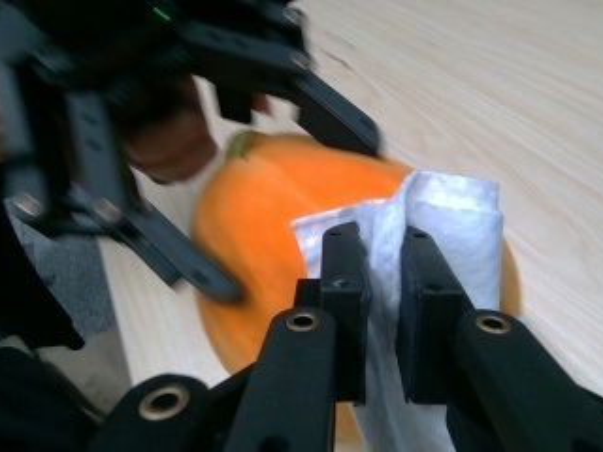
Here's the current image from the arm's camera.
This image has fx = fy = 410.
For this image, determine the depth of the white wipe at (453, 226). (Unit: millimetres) 107 mm from the camera.
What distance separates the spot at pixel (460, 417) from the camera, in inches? I'd say 2.6 in.
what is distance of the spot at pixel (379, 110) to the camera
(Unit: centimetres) 34.0 cm from the camera.
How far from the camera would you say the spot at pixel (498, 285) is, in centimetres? That's 10.8 cm.
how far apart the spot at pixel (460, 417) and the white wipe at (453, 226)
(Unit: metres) ~0.054 m
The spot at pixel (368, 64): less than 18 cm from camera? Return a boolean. false
